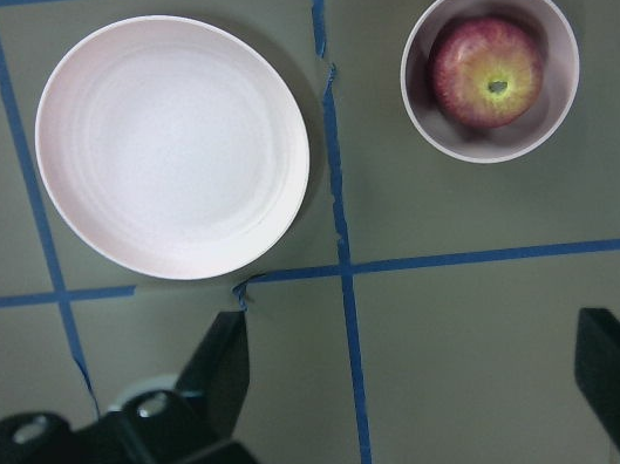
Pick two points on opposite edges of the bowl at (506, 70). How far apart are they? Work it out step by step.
Actual size ~ 12.0 cm
Edges: (401, 70), (579, 70)
Size in the image = 579 - 401 = 178 px
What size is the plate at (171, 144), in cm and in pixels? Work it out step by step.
Actual size ~ 19.5 cm
Edges: (36, 147), (307, 147)
Size in the image = 307 - 36 = 271 px
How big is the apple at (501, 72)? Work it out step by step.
Actual size ~ 7.4 cm
Edges: (428, 72), (542, 72)
Size in the image = 542 - 428 = 114 px
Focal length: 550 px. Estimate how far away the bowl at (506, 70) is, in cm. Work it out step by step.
Depth = focal length * actual size / size in the image = 550 * 12.0 / 178 = 37.1 cm
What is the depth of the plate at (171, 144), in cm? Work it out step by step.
Depth = focal length * actual size / size in the image = 550 * 19.5 / 271 = 39.6 cm
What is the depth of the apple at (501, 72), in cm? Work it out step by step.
Depth = focal length * actual size / size in the image = 550 * 7.4 / 114 = 35.7 cm
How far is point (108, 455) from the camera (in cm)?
9.4
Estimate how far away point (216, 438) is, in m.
0.085
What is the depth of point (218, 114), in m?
0.415
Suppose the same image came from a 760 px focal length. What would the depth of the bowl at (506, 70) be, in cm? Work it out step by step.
Depth = focal length * actual size / size in the image = 760 * 12.0 / 178 = 51.2 cm
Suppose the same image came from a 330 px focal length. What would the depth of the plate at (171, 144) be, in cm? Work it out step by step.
Depth = focal length * actual size / size in the image = 330 * 19.5 / 271 = 23.7 cm
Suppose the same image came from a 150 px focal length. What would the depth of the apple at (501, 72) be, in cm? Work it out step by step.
Depth = focal length * actual size / size in the image = 150 * 7.4 / 114 = 9.7 cm
